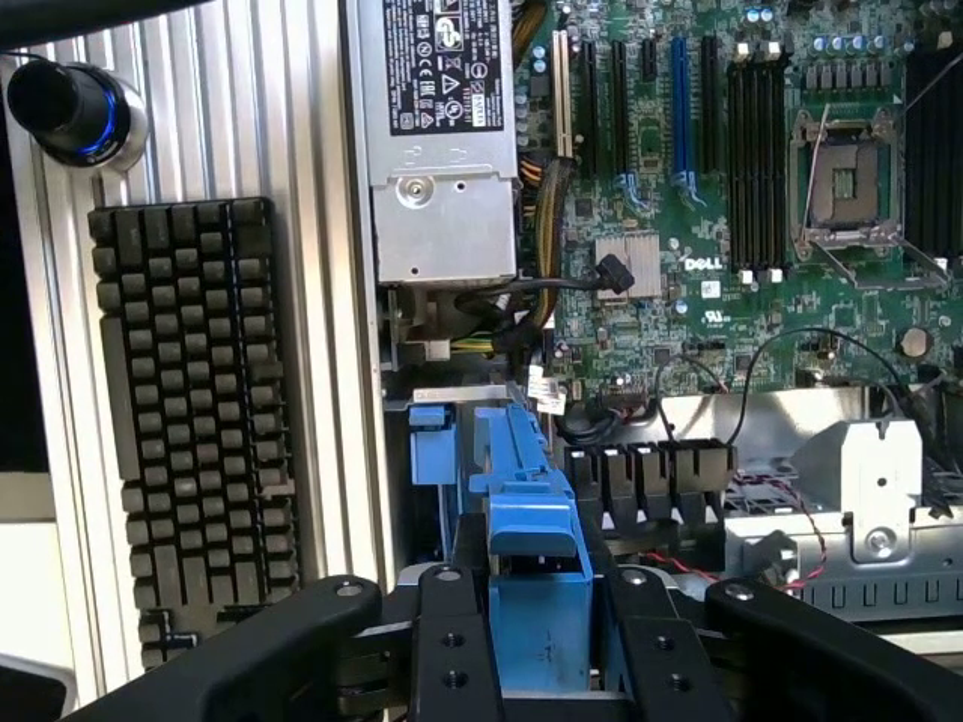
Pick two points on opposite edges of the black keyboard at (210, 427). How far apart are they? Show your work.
Real size ≈ 12.0 cm
Endpoints: (117, 439), (286, 419)
Size in the image = √((286 - 117)² + (439 - 419)²) = 170 px
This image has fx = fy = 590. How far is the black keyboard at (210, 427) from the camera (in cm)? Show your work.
Distance from the camera = focal length · real size / size in the image = 590 · 12.0 / 170 = 41.6 cm
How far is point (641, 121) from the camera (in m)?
0.41
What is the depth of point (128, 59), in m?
0.42
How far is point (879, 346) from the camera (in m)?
0.43
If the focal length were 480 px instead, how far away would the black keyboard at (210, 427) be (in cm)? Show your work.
Distance from the camera = focal length · real size / size in the image = 480 · 12.0 / 170 = 33.9 cm
